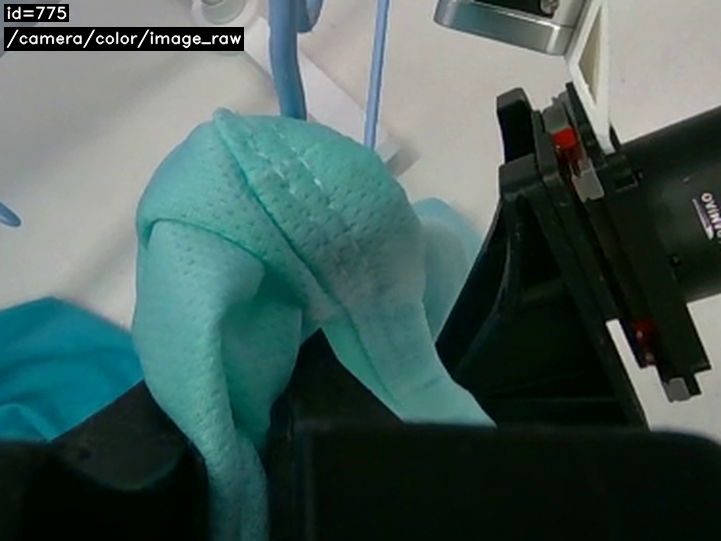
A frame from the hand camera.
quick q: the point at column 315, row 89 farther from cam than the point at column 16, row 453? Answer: yep
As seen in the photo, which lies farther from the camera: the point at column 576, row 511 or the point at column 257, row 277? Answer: the point at column 257, row 277
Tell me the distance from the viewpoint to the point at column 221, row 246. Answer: 9.7 cm
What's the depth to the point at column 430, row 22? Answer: 56.1 cm
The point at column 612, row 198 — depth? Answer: 21.6 cm
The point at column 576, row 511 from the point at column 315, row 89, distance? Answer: 52.6 cm
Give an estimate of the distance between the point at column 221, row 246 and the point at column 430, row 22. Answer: 50.3 cm
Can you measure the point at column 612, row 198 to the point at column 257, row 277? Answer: 14.5 cm
